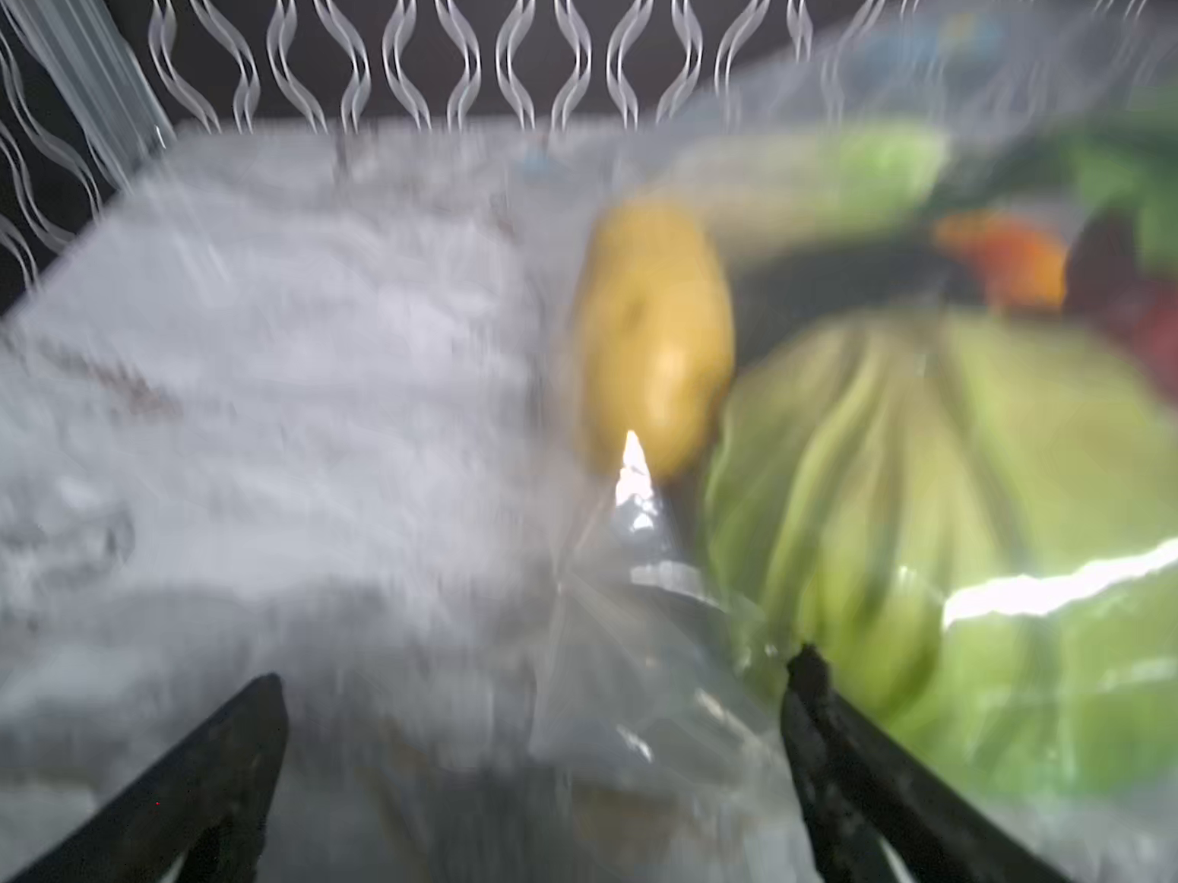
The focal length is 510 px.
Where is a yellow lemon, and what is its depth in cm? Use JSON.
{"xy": [652, 336], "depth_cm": 14.1}
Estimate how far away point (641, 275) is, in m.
0.15
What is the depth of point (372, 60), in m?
0.38
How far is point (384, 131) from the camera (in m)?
0.36
